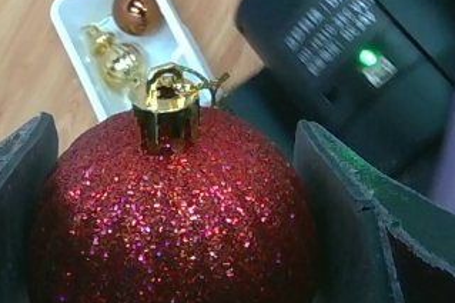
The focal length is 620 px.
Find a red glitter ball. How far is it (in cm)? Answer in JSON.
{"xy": [171, 255], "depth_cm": 9.6}
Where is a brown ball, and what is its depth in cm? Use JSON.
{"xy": [137, 17], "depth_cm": 54.2}
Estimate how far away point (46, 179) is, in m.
0.117
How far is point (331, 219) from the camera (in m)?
0.109
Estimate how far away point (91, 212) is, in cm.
10.1
